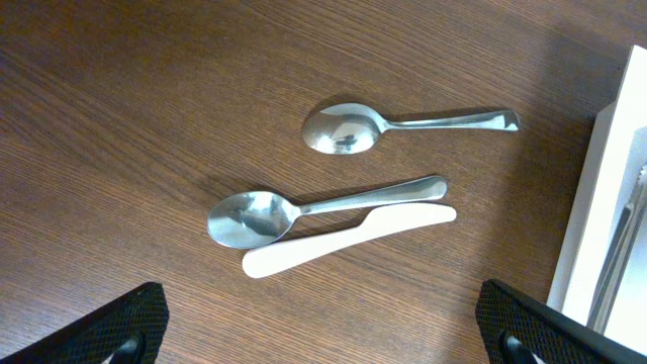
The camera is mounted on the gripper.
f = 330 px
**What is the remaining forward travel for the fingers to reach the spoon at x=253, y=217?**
0.134 metres

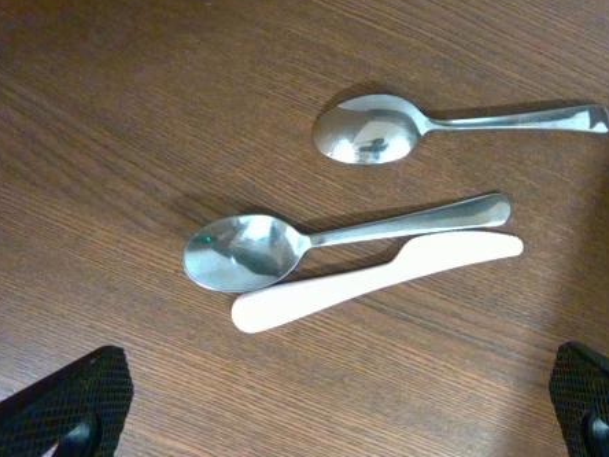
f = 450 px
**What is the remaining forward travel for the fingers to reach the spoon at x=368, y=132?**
0.188 metres

